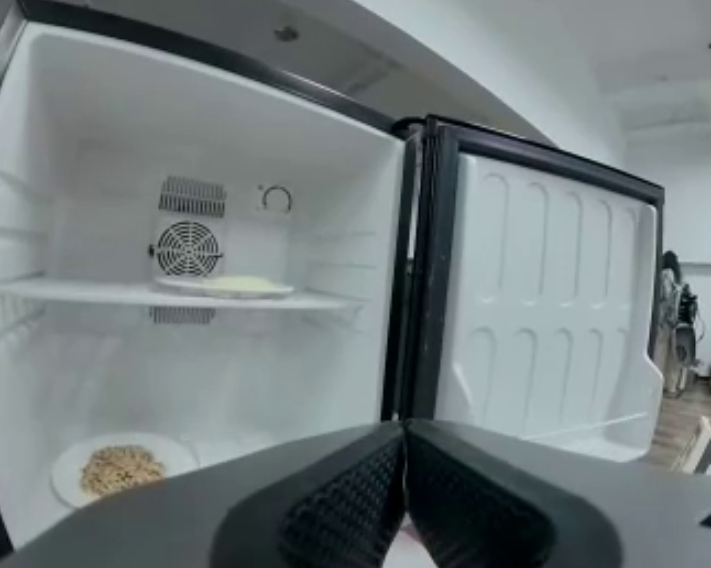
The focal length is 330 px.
> So how far is the spot at <588, 161> from the spot at <344, 214> in cm? Roughly is fine.
About 34cm
> So how far is the spot at <221, 249> from the spot at <597, 230> in cm? Roughly is fine.
About 52cm
> So how far is the spot at <509, 494> from the spot at <461, 179> in cm? Roughly is fine.
About 32cm
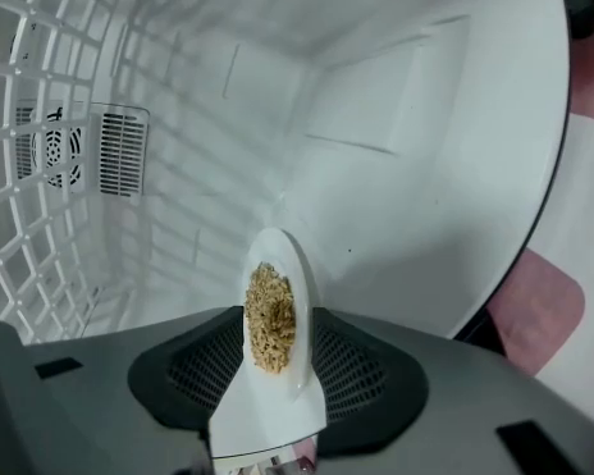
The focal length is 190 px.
> So how far is the spot at <302, 86> from the spot at <219, 264> in cm? Roughly is fine.
About 24cm
> So how far is the spot at <115, 224> from the spot at <291, 87> in cm? Roughly is fine.
About 25cm
> So how far is the spot at <359, 72> from the spot at <319, 359> in cm? Roughly is fine.
About 18cm
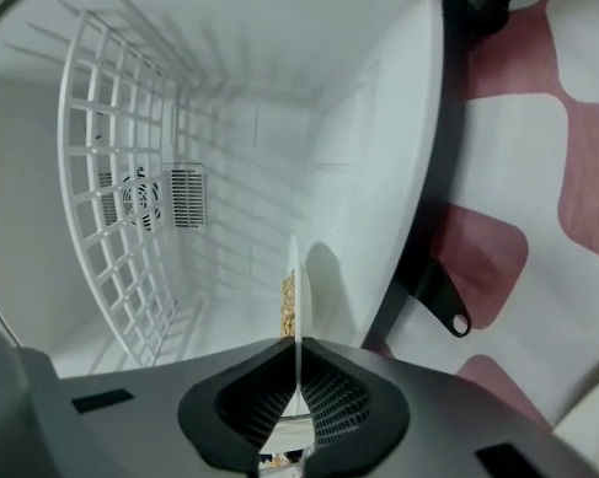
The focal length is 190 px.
> So how far is the spot at <454, 235> from the spot at <265, 248> in cm? Roughly is fine.
About 26cm
> So how far is the spot at <370, 100> from the spot at <257, 363> in cm? Roughly is fine.
About 17cm
> So how far is the spot at <224, 383> from the spot at <341, 326> in cm? Roughly is fine.
About 11cm
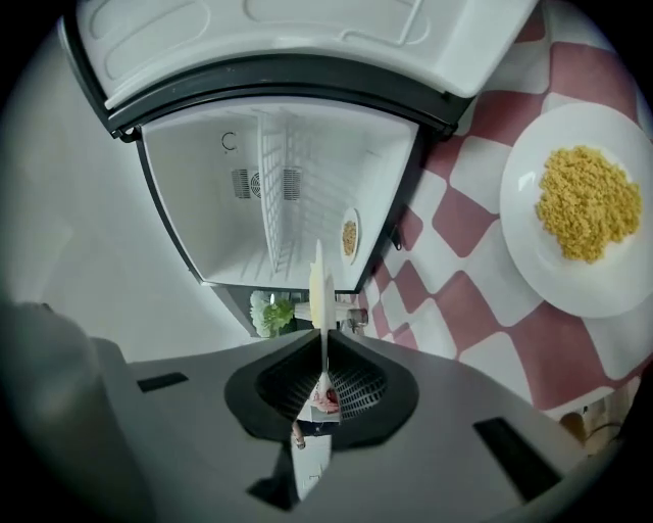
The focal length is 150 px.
> So how far is the spot at <192, 333> from the spot at <456, 354> in cm? Roughly is fine.
About 429cm
> So how far is the spot at <233, 328> from the spot at <317, 162> in cm? Roughly is fine.
About 365cm
> So how far is the spot at <257, 247> from the spot at <270, 281> in cm? Roughly is fine.
About 14cm
